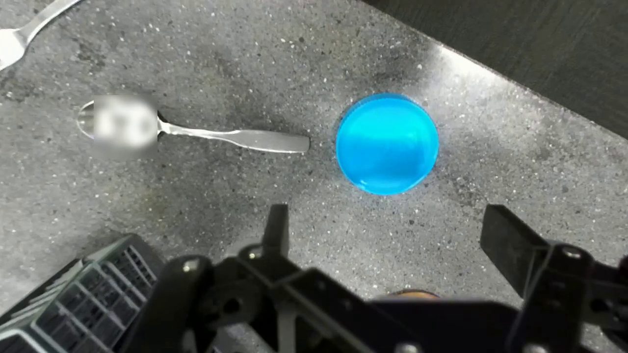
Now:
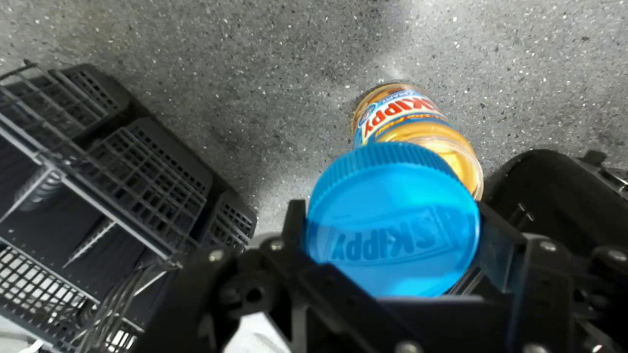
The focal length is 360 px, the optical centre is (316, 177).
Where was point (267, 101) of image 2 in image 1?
hidden
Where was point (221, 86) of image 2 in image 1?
hidden
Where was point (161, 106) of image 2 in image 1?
hidden
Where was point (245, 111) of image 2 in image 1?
hidden
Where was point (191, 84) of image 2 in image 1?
hidden
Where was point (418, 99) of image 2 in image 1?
hidden
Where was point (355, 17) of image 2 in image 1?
[391, 234]
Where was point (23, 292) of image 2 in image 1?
out of view
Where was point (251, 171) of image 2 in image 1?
hidden
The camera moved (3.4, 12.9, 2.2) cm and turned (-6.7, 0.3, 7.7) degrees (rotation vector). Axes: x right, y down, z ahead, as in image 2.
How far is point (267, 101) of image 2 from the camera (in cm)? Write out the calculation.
Match in image 1: hidden, so can't triangulate
Estimated depth ≈ 31.4 cm
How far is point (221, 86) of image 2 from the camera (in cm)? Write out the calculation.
Match in image 1: hidden, so can't triangulate
Estimated depth ≈ 30.8 cm
